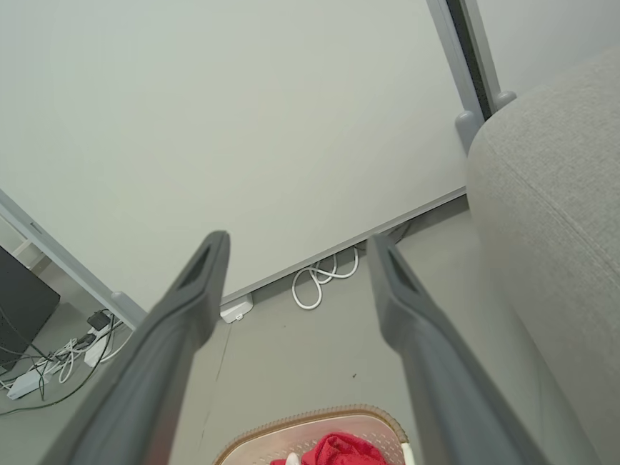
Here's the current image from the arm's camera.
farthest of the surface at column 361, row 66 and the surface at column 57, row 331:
surface at column 57, row 331
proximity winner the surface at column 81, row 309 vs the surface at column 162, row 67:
surface at column 162, row 67
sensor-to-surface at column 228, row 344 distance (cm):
91.0
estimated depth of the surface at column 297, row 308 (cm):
87.8
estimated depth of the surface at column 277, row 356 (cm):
79.4
